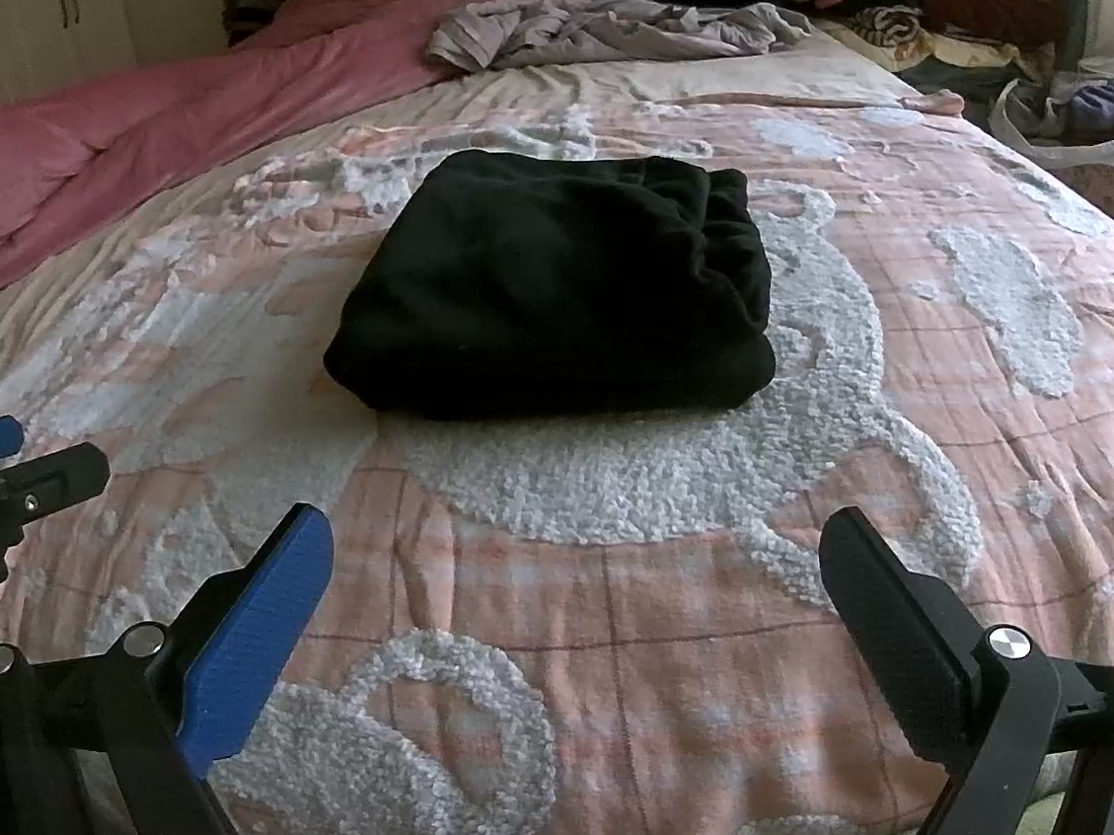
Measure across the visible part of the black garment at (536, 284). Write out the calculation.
Physical span ≈ 18.7 cm
Edge pixels: (356, 284), (771, 284)
Span in the image = 771 - 356 = 415 px
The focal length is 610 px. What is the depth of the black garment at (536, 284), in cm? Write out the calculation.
Depth = focal length · physical span / span in the image = 610 · 18.7 / 415 = 27.5 cm
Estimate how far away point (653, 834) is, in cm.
13.7
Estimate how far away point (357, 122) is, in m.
0.875
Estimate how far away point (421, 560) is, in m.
0.214
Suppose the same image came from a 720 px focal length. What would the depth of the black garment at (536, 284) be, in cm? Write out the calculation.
Depth = focal length · physical span / span in the image = 720 · 18.7 / 415 = 32.4 cm
